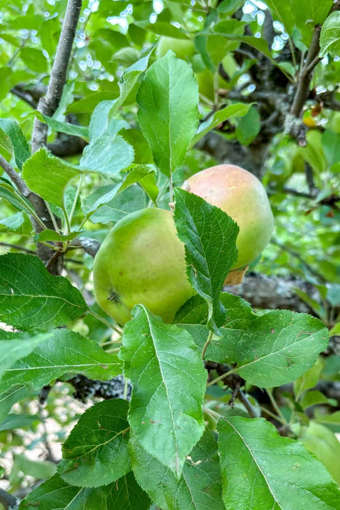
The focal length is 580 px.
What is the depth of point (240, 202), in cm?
33.5
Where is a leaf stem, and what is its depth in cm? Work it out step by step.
Pixel: (76, 198)
Edge pixels: (70, 224), (82, 175)
Apparent span = √((82 − 70)² + (224 − 175)²) = 50 px
Real span ≈ 2.7 cm
Depth = focal length × real span / apparent span = 580 × 2.7 / 50 = 31.3 cm
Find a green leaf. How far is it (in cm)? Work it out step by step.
Pixel: (160, 387)
Edge pixels: (142, 306), (179, 476)
Apparent span = √((179 − 142)² + (476 − 306)²) = 174 px
Real span ≈ 7.1 cm
Depth = focal length × real span / apparent span = 580 × 7.1 / 174 = 23.7 cm
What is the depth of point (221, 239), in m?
0.262
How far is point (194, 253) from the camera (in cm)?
25.3
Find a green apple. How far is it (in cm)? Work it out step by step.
Pixel: (142, 267)
Edge pixels: (123, 324), (153, 208)
Apparent span = √((153 − 123)² + (324 − 208)²) = 120 px
Real span ≈ 6.3 cm
Depth = focal length × real span / apparent span = 580 × 6.3 / 120 = 30.4 cm
